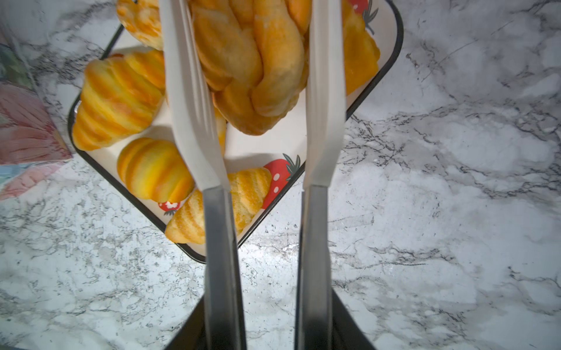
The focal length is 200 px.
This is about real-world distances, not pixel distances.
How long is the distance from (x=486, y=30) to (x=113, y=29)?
43.5cm

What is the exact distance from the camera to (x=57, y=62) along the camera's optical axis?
25.9 cm

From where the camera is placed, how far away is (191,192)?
9.77 inches

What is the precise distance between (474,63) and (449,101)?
0.142 feet

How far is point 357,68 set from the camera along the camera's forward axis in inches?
7.38

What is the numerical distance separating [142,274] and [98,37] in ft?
0.994

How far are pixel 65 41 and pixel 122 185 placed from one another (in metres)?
0.193

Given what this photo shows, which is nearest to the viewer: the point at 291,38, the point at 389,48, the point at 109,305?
the point at 291,38

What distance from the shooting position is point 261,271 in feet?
0.860

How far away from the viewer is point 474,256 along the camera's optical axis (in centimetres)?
23.5

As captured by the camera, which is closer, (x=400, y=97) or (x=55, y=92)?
(x=400, y=97)

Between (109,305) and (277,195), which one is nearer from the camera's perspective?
(277,195)

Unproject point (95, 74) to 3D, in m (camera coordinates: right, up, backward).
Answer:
(-0.179, 0.089, -0.199)

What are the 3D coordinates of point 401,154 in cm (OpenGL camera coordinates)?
(15.3, 1.5, -23.2)

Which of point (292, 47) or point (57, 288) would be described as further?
point (57, 288)

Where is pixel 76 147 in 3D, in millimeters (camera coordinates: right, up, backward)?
(-256, 25, -256)

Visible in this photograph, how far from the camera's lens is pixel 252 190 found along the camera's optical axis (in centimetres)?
21.1

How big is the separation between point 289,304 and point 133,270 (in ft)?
0.737

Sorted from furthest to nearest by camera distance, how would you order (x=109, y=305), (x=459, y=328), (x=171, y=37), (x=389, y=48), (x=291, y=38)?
(x=109, y=305), (x=459, y=328), (x=389, y=48), (x=291, y=38), (x=171, y=37)

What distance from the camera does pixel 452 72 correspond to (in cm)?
21.8

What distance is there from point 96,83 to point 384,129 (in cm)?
31.4

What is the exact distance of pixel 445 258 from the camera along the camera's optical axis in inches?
9.40

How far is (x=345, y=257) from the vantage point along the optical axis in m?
0.250
